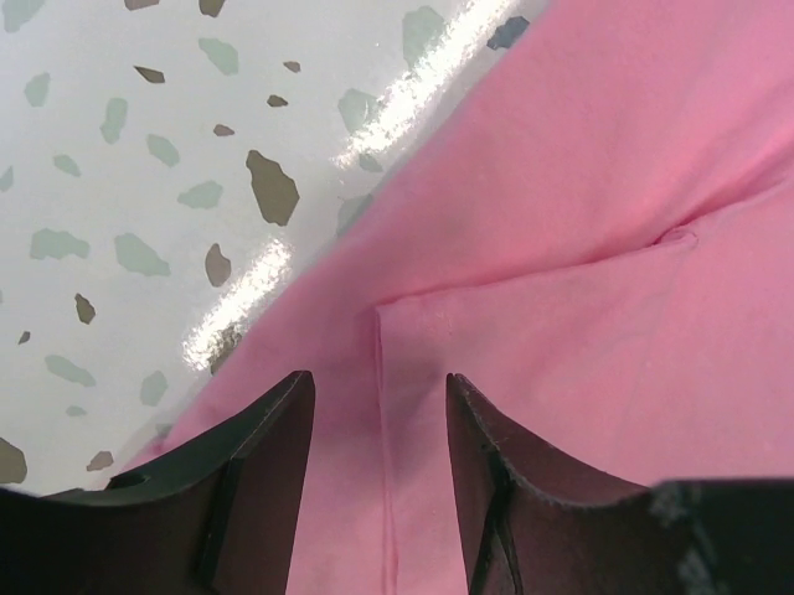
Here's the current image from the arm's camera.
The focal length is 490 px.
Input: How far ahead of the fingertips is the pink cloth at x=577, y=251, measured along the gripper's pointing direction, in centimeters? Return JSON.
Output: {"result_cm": 4.4}
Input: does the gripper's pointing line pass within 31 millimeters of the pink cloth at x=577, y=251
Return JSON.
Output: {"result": false}
